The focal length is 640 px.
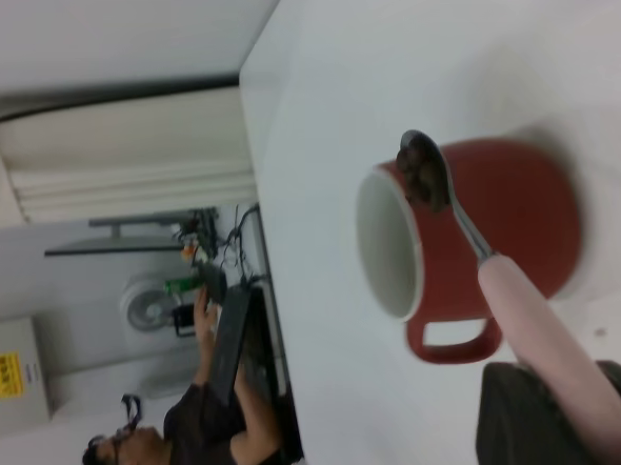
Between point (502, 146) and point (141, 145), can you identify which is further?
point (141, 145)

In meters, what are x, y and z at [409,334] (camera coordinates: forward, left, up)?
(0.333, -0.051, -0.053)

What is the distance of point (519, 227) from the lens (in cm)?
28.4

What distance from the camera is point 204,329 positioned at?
2.083 m

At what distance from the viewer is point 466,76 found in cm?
37.1

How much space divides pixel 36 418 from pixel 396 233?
2734 millimetres

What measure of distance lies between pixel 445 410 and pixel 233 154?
1.746ft

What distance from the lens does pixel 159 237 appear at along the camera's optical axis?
71.12 inches

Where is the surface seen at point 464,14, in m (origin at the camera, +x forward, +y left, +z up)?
(0.364, -0.086, 0.122)

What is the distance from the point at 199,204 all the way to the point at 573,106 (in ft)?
2.272

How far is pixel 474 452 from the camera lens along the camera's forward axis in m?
0.441

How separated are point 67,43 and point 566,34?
596 mm

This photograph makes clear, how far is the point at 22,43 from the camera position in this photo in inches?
27.92

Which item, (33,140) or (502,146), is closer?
(502,146)

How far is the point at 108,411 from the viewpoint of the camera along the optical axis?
8.985ft

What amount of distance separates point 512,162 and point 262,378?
1156 mm

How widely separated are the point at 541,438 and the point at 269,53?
27.35 inches

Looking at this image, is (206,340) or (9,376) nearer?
(206,340)

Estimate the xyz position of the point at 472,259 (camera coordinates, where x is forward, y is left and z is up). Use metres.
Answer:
(0.279, -0.070, -0.012)

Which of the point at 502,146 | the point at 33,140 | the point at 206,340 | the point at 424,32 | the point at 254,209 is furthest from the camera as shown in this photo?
the point at 206,340

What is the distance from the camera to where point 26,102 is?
2.956 ft

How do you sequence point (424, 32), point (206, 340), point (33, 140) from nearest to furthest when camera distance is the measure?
point (424, 32) → point (33, 140) → point (206, 340)

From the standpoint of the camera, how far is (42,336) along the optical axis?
2.645m
